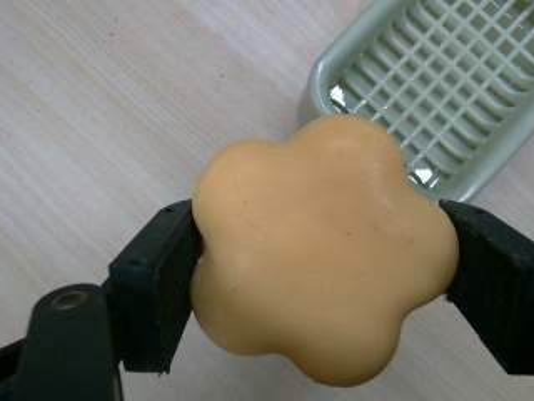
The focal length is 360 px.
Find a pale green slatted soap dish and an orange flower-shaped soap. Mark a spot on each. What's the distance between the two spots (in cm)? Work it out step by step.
Pale green slatted soap dish: at (454, 71), depth ≈ 17.4 cm
Orange flower-shaped soap: at (332, 248), depth ≈ 7.6 cm
Difference in the image plane ≈ 10.1 cm
Depth difference = 17.4 - 7.6 = 9.8 cm
Total distance = √(difference in the image plane² + depth difference²) = √(10.1² + 9.8²) = 14.1 cm
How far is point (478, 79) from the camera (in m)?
0.17
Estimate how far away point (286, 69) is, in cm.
18.0
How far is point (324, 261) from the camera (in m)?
0.08
